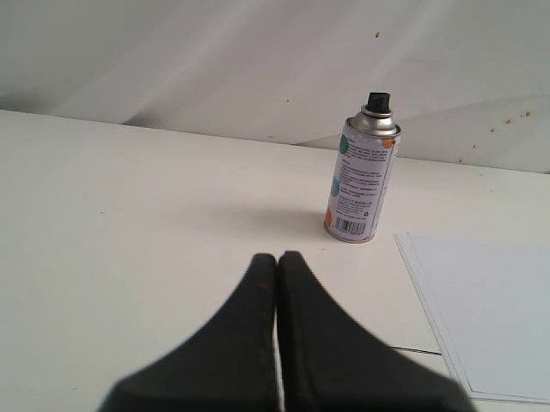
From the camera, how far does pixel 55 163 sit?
57.5 cm

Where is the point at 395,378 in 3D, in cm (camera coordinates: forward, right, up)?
(6.1, 1.7, -2.7)

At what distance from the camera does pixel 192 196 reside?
1.757 feet

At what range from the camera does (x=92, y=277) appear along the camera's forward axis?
0.392 m

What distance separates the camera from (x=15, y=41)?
66.7 centimetres

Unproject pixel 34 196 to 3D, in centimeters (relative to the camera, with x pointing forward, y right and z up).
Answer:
(49.9, -27.9, -1.2)

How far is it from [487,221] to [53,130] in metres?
0.645

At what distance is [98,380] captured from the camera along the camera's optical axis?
0.302 meters

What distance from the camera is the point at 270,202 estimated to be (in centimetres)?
54.1

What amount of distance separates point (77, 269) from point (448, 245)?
39.8cm

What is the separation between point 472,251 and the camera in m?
0.488

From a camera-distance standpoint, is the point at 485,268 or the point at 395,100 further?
the point at 395,100

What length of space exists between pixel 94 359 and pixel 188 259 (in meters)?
0.131

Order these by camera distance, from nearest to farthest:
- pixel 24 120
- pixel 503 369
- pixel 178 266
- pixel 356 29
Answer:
pixel 503 369, pixel 178 266, pixel 356 29, pixel 24 120

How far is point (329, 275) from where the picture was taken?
42.5cm

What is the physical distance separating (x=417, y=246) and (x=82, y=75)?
0.570m

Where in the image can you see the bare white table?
(130, 215)

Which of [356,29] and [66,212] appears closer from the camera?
[66,212]
